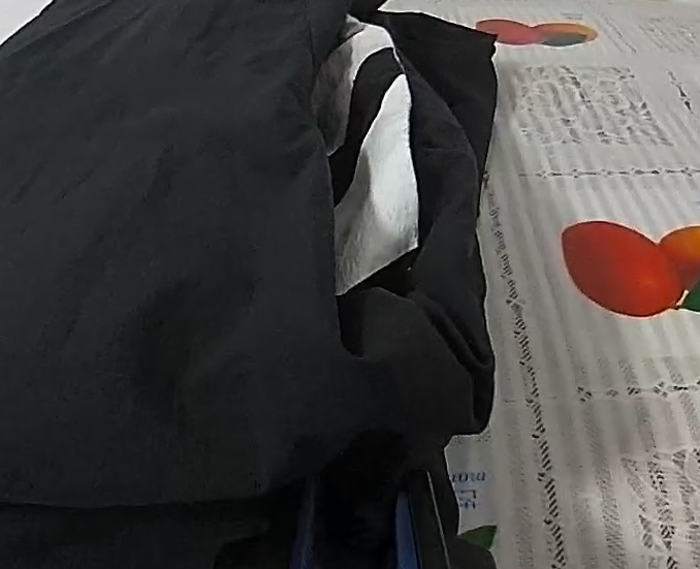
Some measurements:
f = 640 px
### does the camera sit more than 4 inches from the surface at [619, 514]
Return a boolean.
True

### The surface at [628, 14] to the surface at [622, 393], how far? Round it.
14 inches

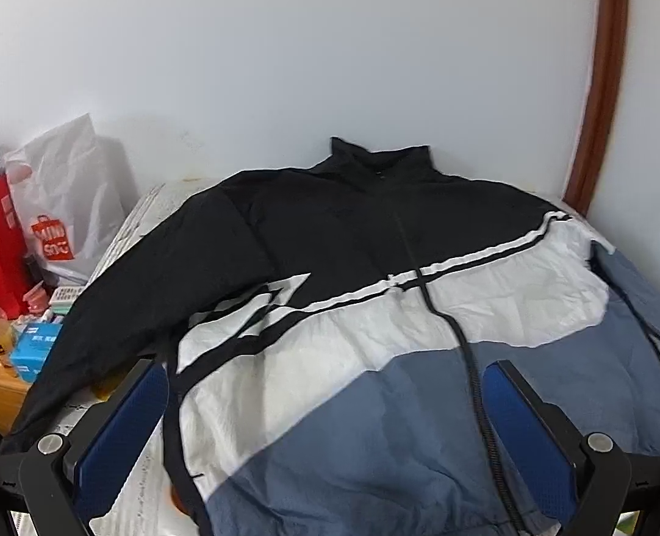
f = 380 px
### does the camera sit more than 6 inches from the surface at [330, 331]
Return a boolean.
True

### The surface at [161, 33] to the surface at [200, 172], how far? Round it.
11 inches

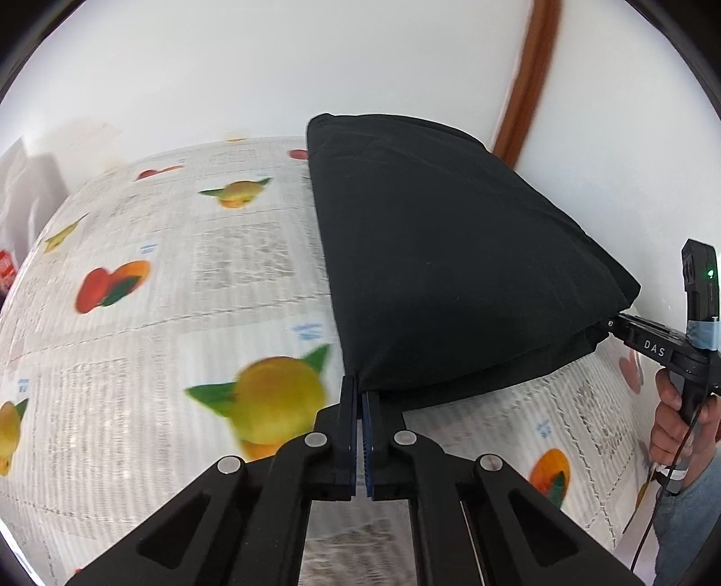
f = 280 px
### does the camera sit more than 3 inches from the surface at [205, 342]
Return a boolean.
True

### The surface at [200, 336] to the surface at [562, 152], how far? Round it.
30 inches

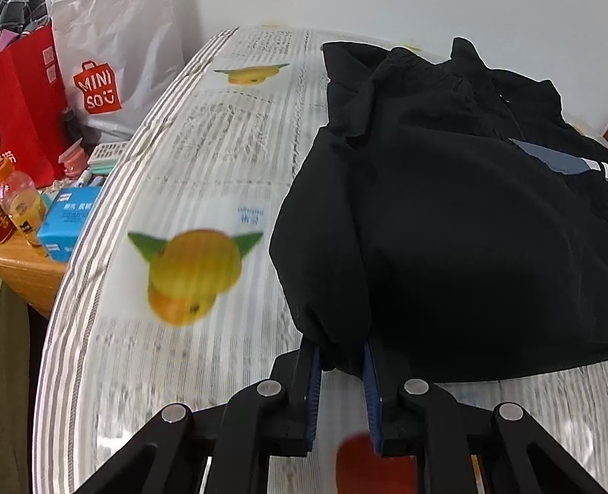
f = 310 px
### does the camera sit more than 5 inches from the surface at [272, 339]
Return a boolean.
True

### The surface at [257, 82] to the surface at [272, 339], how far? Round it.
11 inches

